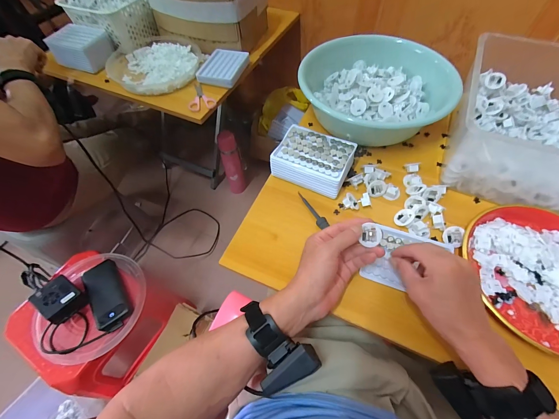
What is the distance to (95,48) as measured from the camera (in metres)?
0.620

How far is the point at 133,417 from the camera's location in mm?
255

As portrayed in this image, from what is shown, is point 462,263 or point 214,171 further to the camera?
point 214,171

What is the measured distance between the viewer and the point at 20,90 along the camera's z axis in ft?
1.288

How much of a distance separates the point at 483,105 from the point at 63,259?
3.259 feet

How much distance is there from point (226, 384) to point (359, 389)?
16.9cm

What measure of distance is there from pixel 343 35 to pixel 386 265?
0.729m

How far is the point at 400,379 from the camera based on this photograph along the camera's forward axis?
0.330 meters

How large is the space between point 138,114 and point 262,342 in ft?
3.130

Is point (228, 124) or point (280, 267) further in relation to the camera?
point (228, 124)

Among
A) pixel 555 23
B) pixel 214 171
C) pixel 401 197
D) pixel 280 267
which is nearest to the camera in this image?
pixel 280 267

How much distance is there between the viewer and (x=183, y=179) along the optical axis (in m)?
1.046

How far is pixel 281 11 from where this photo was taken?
741 mm

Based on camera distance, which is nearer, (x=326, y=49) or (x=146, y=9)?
(x=326, y=49)

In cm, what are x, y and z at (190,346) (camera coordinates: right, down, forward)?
(-10.1, 15.7, 29.7)

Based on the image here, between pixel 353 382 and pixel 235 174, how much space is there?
0.748 m

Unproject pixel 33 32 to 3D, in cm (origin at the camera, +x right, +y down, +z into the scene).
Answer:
(-64.5, -46.5, 68.4)

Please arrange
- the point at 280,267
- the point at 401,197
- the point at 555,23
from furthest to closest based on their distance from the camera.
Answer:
1. the point at 555,23
2. the point at 401,197
3. the point at 280,267

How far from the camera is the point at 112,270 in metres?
0.585

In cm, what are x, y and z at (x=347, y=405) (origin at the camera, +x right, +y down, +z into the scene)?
(8.2, 23.7, 31.5)

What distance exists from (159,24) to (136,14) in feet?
0.171

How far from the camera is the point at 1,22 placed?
56.4 cm

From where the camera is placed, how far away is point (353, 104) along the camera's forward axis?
529mm
